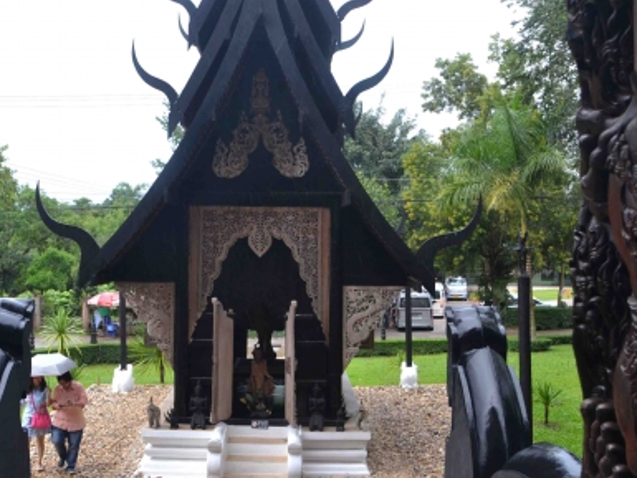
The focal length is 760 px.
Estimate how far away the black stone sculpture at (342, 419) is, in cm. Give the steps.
Opposite edges: (344, 403), (341, 431)
True size ≈ 33.0 cm
Apparent size = √((344 − 341)² + (431 − 403)²) = 28 px
Distance = focal length × true size / apparent size = 760 × 33.0 / 28 = 895.7 cm
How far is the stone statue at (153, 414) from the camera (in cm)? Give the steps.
Opposite edges: (151, 396), (151, 428)
True size ≈ 36.6 cm
Apparent size = 428 − 396 = 32 px
Distance = focal length × true size / apparent size = 760 × 36.6 / 32 = 869.2 cm
